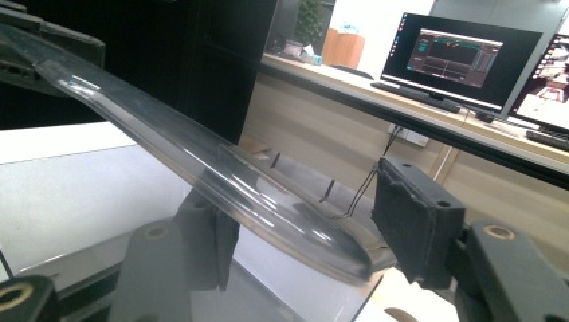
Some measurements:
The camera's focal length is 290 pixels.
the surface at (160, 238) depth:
6 centimeters
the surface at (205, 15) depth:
134 centimeters
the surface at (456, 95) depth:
144 centimeters
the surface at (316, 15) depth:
387 centimeters
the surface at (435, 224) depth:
7 centimeters
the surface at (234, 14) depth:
126 centimeters
